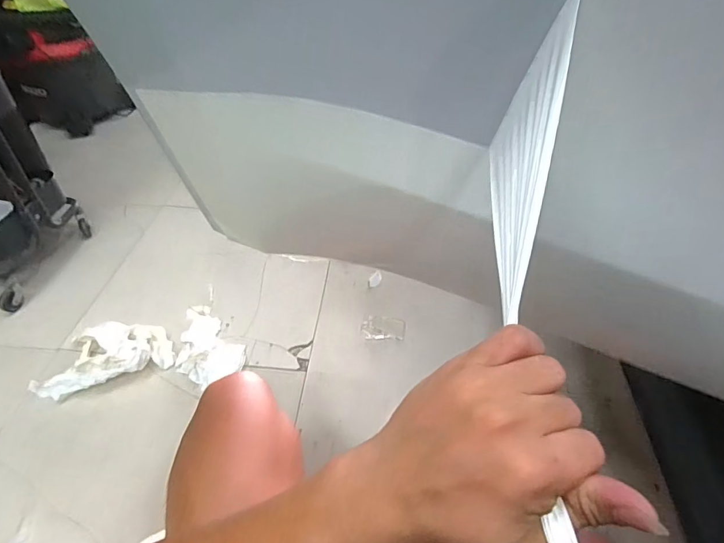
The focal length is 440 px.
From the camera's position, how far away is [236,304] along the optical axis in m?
1.207

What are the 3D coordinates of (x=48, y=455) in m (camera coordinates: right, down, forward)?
(-0.622, 0.365, 0.890)

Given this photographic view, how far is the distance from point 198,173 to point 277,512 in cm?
40.0

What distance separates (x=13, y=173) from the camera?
43.55 inches

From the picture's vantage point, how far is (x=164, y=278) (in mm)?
1263

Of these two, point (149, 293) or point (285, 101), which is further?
point (149, 293)

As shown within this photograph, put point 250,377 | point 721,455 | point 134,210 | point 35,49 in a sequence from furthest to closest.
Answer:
point 35,49
point 134,210
point 250,377
point 721,455

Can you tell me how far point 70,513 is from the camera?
818mm

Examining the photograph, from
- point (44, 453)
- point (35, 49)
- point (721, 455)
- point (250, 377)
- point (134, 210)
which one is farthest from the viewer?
point (35, 49)

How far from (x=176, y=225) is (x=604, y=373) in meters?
1.267

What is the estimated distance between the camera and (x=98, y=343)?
104.5 cm

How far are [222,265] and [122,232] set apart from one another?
369mm

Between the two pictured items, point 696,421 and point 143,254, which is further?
point 143,254

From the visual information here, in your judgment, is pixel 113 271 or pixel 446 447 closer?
pixel 446 447

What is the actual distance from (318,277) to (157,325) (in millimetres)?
438

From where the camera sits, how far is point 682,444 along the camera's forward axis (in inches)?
20.68

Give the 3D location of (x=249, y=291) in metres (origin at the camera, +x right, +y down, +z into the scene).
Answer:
(-0.315, 0.056, 1.249)

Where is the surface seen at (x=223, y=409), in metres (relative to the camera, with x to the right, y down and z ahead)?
(-0.193, 0.193, 0.625)

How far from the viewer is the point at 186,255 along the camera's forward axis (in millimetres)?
1348

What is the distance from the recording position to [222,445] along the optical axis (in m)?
0.584

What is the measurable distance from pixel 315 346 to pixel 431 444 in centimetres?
91.4

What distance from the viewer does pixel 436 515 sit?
20.0 centimetres

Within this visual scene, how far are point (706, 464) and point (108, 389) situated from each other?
107.8 centimetres
